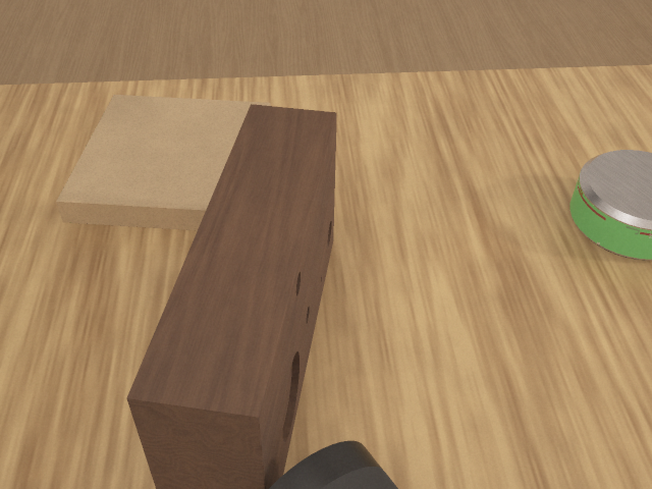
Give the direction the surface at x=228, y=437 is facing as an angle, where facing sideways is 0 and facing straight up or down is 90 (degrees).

0°.

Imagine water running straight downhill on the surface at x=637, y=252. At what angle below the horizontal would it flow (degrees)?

89°.

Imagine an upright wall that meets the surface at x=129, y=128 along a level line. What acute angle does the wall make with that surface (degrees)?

90°.

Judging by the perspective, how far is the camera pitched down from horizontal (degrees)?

44°.

